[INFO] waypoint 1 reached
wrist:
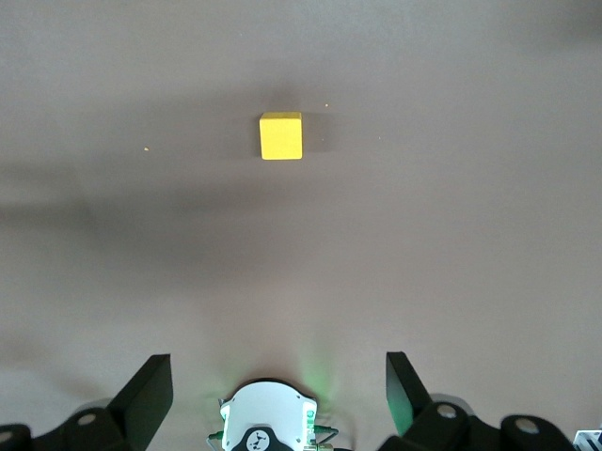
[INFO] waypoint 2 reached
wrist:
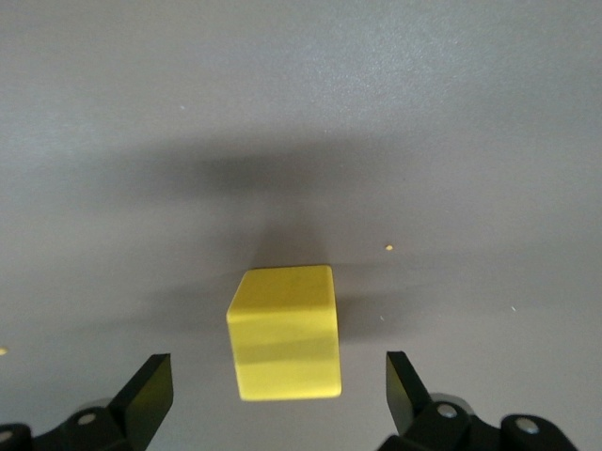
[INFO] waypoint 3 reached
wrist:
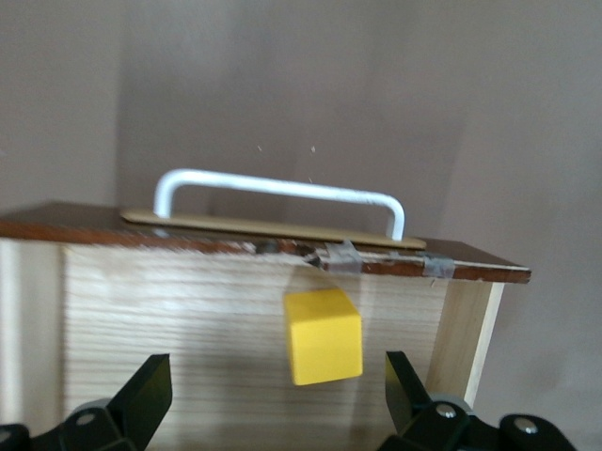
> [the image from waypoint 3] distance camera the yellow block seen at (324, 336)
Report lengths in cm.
24.3 cm
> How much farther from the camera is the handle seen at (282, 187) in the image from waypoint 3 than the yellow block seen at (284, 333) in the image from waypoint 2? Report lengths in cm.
6.9 cm
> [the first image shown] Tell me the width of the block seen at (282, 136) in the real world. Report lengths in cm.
5.2 cm
